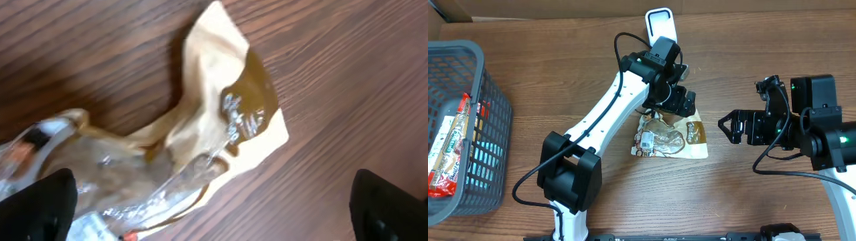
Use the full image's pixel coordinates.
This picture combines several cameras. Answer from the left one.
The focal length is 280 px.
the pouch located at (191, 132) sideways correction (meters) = left 0.011
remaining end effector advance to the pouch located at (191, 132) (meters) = 0.083
